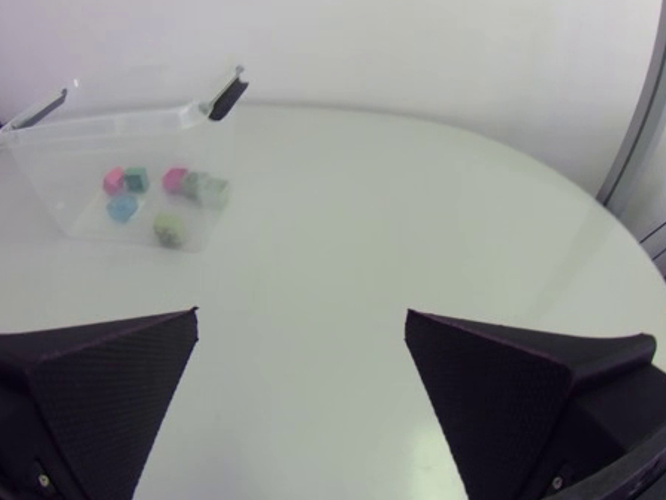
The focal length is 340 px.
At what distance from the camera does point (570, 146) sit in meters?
0.669

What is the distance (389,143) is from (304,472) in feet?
1.672

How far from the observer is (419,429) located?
24.4 cm

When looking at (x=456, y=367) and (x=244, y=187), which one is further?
(x=244, y=187)

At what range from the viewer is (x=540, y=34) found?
0.496m

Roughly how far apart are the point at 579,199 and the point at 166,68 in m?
0.705

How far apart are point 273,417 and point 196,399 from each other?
67 mm

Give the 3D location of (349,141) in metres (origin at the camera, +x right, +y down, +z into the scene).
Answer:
(0.030, -0.184, 0.556)

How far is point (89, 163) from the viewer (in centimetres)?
26.0

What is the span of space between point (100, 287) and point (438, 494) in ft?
1.281

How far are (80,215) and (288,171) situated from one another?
297 millimetres

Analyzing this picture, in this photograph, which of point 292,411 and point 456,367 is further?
point 292,411

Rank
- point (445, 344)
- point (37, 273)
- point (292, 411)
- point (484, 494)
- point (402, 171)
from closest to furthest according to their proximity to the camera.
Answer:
point (484, 494) → point (445, 344) → point (292, 411) → point (37, 273) → point (402, 171)

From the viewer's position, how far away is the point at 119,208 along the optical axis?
1.046 feet

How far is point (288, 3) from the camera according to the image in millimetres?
514

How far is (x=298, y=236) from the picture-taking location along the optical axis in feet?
1.277

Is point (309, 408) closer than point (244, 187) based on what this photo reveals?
Yes

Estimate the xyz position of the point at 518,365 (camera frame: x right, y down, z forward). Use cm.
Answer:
(3.5, 2.2, 5.4)

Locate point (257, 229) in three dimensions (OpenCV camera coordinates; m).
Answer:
(-0.090, -0.025, 0.395)

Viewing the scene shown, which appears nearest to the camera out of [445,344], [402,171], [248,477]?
[445,344]

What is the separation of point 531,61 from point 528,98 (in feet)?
0.291

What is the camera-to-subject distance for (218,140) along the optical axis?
1.080ft

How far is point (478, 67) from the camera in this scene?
22.74 inches
